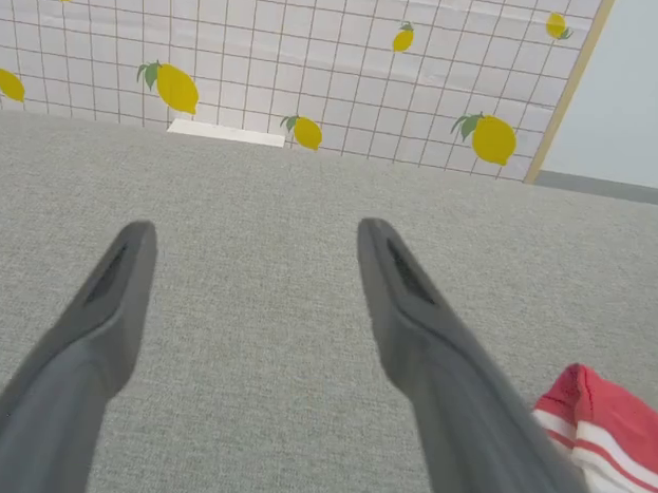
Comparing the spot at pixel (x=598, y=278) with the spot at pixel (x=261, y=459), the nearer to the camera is the spot at pixel (x=261, y=459).
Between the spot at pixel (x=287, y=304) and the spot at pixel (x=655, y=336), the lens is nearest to the spot at pixel (x=287, y=304).
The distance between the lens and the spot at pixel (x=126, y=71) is 86.7 cm.
